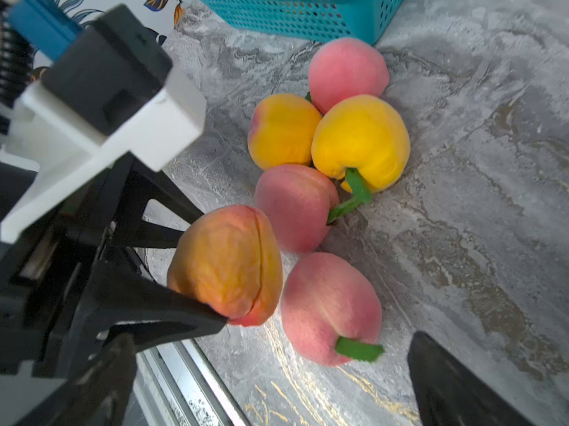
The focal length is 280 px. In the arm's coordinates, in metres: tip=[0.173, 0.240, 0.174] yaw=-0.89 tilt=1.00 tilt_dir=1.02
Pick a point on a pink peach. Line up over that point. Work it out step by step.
Pink peach: pixel (329, 305)
Going straight down, the gripper lands at: (346, 345)
Offset right in the picture ~ -0.007 m
Offset up in the picture ~ 0.021 m
Picture right, in the arm's axes = (cos(yaw), sin(yaw)) = (cos(-0.89), sin(-0.89)) = (0.629, -0.777)
Picture up, in the arm's axes = (-sin(yaw), cos(yaw)) = (0.777, 0.629)
Move = offset right * picture right + offset up * picture up = -0.007 * (0.629, -0.777) + 0.021 * (0.777, 0.629) = (0.012, 0.019) m
New position = tip + move = (0.173, 0.240) + (0.012, 0.019) = (0.185, 0.259) m
Distance to move = sqrt(0.012**2 + 0.019**2) = 0.022 m
Lined up before moving (within 0.02 m)? 0.022 >= 0.02, so no
